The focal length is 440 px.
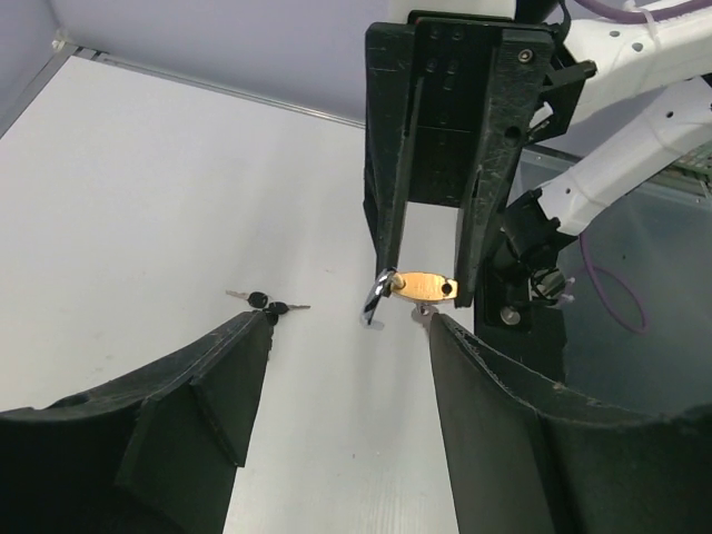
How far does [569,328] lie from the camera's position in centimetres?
63.6

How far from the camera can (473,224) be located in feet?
0.656

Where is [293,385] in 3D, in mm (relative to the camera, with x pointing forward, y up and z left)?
(515, -135, 80)

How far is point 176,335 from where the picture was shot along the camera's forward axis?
516 millimetres

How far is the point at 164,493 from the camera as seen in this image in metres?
0.074

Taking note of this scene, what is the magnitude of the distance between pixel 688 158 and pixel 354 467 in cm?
91.8

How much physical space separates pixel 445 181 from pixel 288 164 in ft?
1.585

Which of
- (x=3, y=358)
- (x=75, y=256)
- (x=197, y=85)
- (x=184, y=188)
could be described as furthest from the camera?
(x=197, y=85)

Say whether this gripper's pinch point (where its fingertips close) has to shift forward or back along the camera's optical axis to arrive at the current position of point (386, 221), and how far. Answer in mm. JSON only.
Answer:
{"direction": "forward", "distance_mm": 56}

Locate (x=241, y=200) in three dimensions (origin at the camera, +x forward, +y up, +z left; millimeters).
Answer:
(635, 103, 173)

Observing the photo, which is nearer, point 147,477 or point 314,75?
point 147,477

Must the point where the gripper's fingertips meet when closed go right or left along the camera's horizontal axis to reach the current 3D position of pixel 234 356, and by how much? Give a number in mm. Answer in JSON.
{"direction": "left", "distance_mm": 27}

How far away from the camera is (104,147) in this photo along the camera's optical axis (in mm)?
633

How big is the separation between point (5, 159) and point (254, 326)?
66.7 centimetres

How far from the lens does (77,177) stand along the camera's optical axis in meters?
0.597

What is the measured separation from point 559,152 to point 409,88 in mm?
723

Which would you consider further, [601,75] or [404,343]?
[404,343]

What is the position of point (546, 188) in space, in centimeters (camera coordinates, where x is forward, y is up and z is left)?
(53.1, 10.1, -22.8)

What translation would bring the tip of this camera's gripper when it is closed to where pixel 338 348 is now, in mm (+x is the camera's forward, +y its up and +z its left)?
(400, -81, 23)

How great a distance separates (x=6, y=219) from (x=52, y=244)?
7.0cm

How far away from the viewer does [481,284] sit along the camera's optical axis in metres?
0.643

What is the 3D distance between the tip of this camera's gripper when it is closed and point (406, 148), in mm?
98

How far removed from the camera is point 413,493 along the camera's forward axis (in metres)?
0.482

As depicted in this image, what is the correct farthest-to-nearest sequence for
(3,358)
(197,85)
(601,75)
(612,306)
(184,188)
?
(197,85) → (612,306) → (184,188) → (3,358) → (601,75)

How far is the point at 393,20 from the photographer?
0.673ft

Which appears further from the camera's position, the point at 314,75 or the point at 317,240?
the point at 314,75

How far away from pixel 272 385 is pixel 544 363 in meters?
0.366
